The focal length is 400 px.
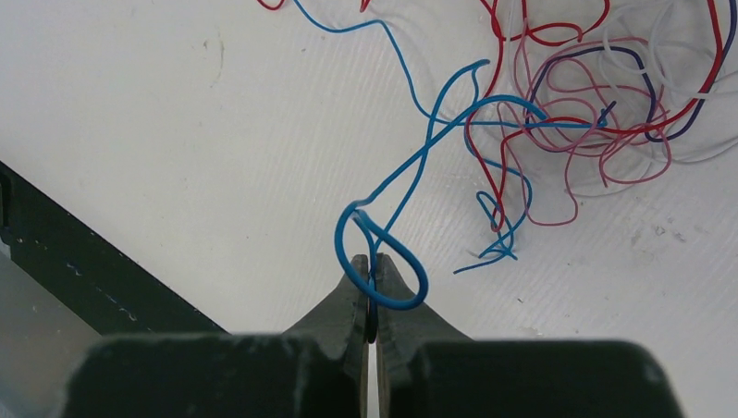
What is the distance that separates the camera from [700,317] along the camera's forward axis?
0.690ft

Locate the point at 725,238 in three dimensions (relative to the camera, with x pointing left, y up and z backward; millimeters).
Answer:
(-181, -15, -197)

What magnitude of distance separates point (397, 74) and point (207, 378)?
0.778 feet

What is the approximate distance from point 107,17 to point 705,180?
435 millimetres

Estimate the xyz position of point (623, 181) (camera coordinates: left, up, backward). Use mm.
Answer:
(-136, 15, -209)

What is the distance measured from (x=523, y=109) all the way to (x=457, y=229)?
0.271ft

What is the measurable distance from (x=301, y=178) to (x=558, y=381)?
0.28 meters

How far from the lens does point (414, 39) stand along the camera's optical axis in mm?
235

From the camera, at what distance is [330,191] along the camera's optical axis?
0.29 meters

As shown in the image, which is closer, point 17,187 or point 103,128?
point 103,128

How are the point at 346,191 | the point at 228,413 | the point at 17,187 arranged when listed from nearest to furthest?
the point at 228,413, the point at 346,191, the point at 17,187

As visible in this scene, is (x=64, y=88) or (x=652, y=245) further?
(x=64, y=88)

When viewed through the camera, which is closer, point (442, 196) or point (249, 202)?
point (442, 196)

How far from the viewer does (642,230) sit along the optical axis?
0.21 m

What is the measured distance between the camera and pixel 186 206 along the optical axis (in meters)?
0.35

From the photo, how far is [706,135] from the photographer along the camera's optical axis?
0.19m

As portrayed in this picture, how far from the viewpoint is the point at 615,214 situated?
0.705ft

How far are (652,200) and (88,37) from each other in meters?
0.44

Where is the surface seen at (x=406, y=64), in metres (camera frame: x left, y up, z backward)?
(-0.022, 0.088, -0.241)

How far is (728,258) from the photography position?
0.651 ft

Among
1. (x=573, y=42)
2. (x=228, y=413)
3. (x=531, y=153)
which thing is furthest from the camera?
(x=531, y=153)

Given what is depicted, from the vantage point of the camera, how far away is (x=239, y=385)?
0.03m

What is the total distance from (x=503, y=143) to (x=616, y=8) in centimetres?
8.3
